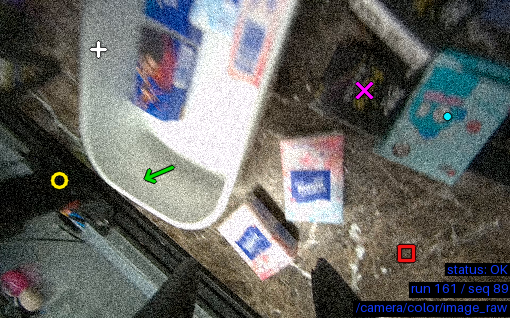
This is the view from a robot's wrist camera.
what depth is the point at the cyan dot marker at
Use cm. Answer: Its depth is about 12.2 cm.
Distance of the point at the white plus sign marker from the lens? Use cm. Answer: Roughly 15.7 cm.
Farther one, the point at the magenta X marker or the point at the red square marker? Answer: The more distant is the point at the red square marker.
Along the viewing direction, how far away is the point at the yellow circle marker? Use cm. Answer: 29.0 cm or so.
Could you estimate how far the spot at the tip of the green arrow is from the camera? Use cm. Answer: It's 21.2 cm away.
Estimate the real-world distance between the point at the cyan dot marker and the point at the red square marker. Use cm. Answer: Roughly 12.5 cm in a straight line.
